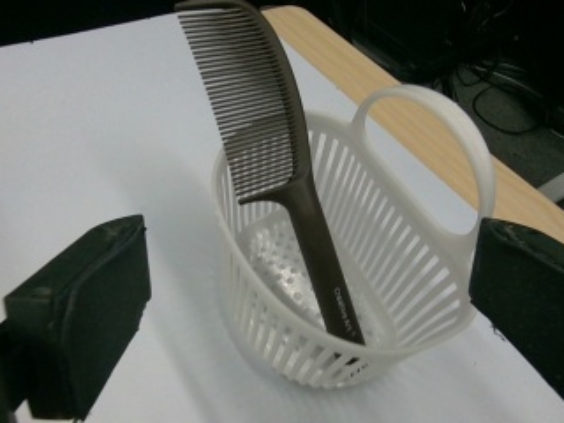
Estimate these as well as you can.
How much farther off is the white basket at pixel [423, 291] than the comb at pixel [275, 159]? In cm, please. Return JSON.
Answer: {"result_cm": 3.6}
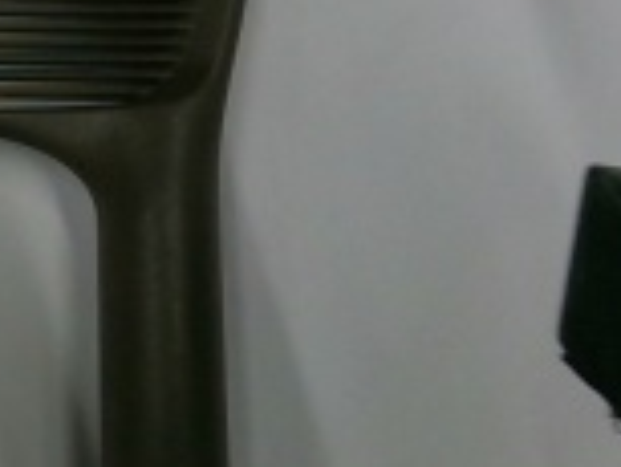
How much farther off is point [233, 54] than point [614, 294]? In cm, please. Return JSON.
Answer: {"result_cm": 4.5}
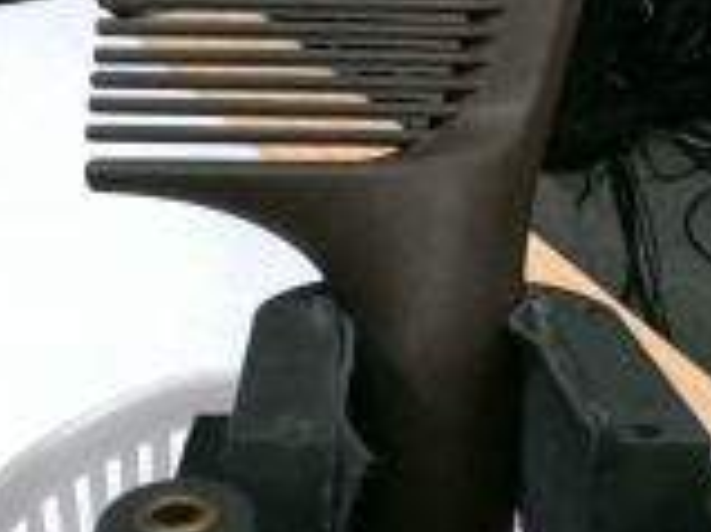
How much farther off is point [127, 266] than point [333, 525]? In cm, please. Return JSON.
Answer: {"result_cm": 26.3}
